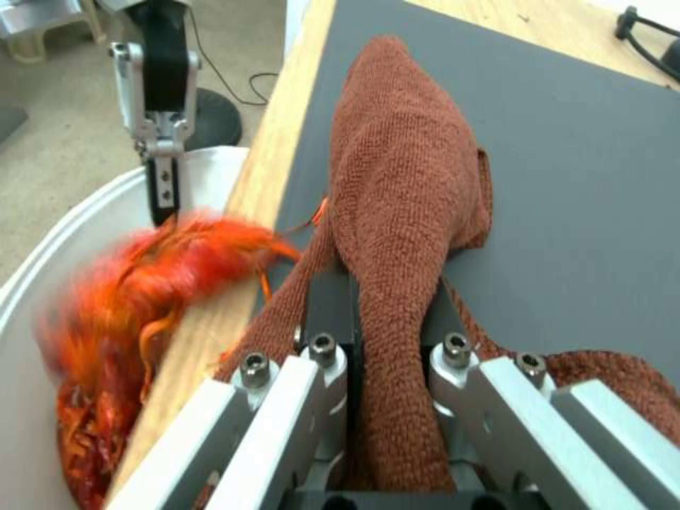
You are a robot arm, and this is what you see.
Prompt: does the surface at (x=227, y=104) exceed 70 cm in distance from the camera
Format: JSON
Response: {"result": true}

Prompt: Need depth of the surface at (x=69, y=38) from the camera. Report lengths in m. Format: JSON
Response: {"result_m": 1.574}

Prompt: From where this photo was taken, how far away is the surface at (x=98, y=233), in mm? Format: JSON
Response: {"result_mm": 258}

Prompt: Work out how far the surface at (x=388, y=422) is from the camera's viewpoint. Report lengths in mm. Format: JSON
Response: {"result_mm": 84}

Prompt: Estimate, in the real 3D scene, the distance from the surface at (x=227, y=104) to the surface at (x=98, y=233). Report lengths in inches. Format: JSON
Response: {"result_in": 52.4}

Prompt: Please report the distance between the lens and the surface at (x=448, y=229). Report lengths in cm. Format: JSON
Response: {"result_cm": 11.2}

